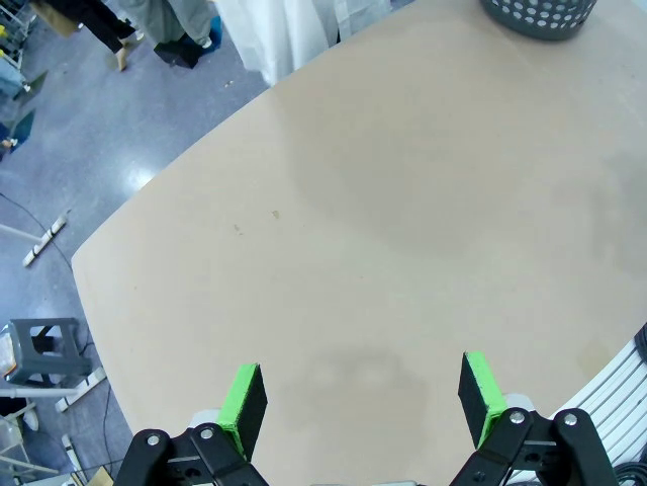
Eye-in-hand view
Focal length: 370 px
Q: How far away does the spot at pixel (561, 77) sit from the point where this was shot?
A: 414 mm
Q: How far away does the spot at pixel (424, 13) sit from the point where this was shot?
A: 487 mm
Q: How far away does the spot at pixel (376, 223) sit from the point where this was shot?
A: 436 mm
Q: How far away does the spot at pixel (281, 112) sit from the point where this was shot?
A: 502 mm
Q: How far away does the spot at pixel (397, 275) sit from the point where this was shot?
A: 417 mm
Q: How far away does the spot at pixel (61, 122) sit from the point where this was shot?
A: 1955 mm
